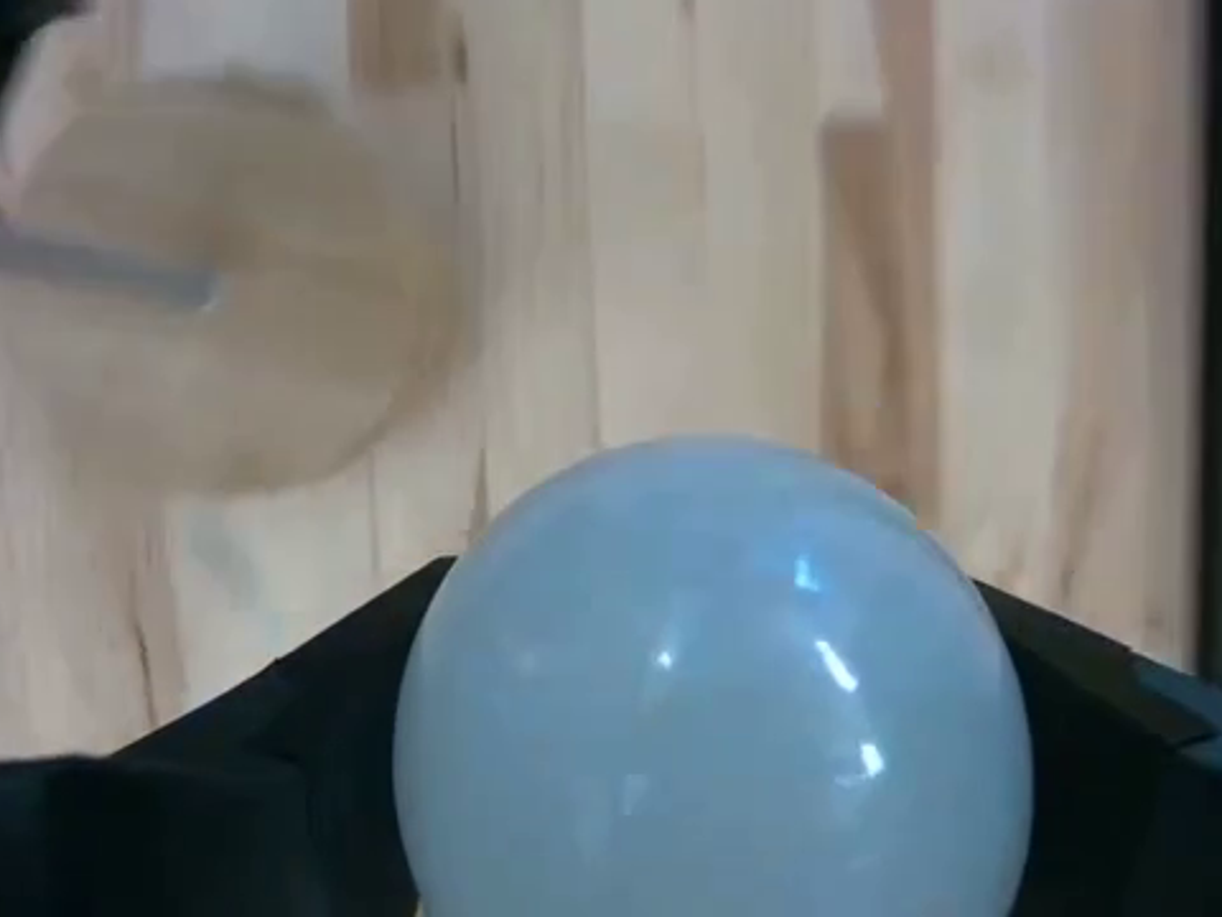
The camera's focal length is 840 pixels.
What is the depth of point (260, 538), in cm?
34.4
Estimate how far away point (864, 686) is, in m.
0.073
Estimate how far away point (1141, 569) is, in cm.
34.7
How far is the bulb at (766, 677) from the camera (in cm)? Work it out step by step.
Actual span ≈ 5.7 cm
Endpoints: (406, 677), (1014, 677)
Apparent span = 1014 - 406 = 608 px
Distance = focal length · actual span / apparent span = 840 · 5.7 / 608 = 7.9 cm
